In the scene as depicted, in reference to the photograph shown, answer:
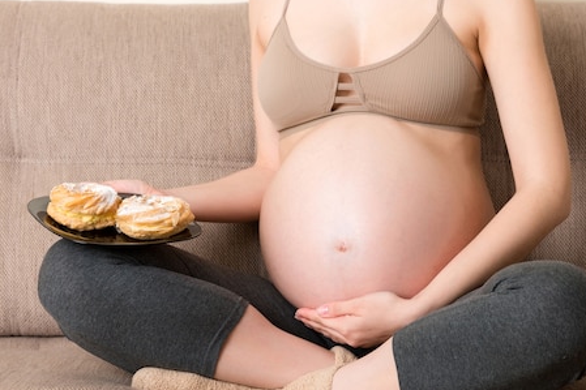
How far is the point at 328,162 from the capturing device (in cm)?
139

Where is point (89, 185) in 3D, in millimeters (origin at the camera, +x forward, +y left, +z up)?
(1264, 273, 12)

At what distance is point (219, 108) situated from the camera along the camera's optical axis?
1666mm

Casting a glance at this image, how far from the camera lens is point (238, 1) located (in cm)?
198

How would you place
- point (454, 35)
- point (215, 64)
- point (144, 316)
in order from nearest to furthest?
point (144, 316) → point (454, 35) → point (215, 64)

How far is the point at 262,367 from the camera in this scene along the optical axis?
1.22 m

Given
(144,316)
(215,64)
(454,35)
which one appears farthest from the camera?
(215,64)

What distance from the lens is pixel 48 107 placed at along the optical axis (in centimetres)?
165

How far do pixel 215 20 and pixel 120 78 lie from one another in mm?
207

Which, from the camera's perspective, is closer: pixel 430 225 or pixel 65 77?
pixel 430 225

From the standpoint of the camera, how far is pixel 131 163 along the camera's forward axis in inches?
64.4

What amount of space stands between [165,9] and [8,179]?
420 millimetres

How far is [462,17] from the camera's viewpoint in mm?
1431

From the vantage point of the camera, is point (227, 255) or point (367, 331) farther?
point (227, 255)

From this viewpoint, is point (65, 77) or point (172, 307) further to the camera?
point (65, 77)

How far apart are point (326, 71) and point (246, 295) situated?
0.36m

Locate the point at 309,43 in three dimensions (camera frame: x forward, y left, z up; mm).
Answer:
(1482, -27, 238)

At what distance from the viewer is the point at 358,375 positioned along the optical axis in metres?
1.15

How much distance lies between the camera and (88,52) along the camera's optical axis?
1.68 metres

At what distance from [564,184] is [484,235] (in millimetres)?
153

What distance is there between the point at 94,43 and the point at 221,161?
31cm

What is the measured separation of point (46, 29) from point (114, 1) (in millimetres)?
311

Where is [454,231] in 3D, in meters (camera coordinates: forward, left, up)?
(1.36, -0.23, -0.05)
